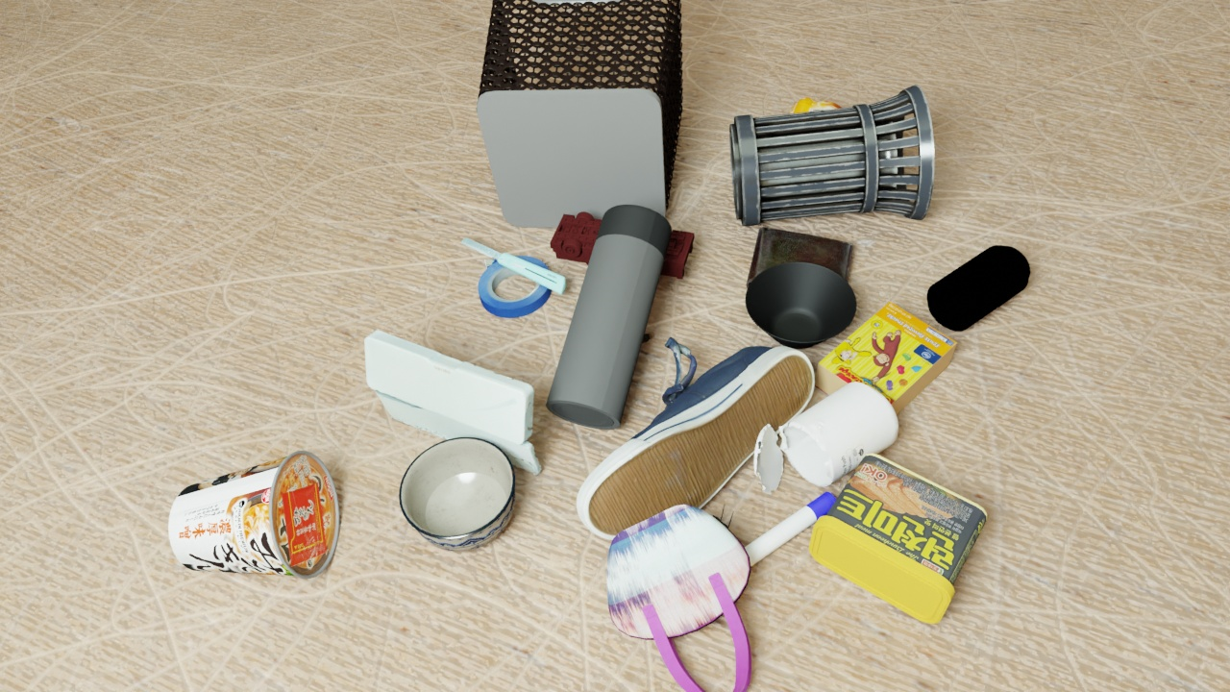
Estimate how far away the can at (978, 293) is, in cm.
101.9
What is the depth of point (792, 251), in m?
1.073
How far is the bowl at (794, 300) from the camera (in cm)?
101.9
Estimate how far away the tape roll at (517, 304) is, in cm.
110.9
